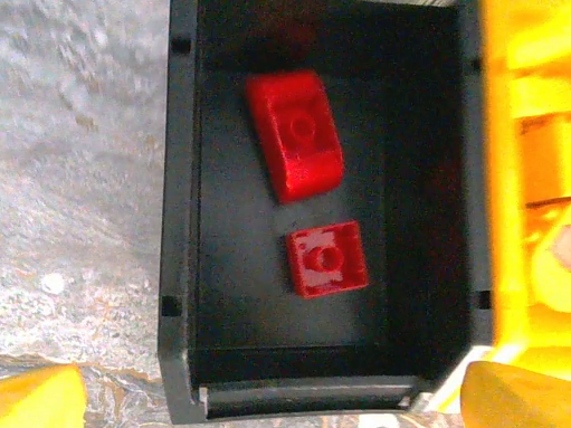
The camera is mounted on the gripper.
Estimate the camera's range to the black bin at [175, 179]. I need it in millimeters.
~147 mm

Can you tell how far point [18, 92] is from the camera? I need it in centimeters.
~21.4 cm

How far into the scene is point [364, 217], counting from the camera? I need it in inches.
~9.3 in

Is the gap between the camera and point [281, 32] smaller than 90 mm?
No

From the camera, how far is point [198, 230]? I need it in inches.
~8.5 in

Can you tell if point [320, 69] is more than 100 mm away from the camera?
Yes

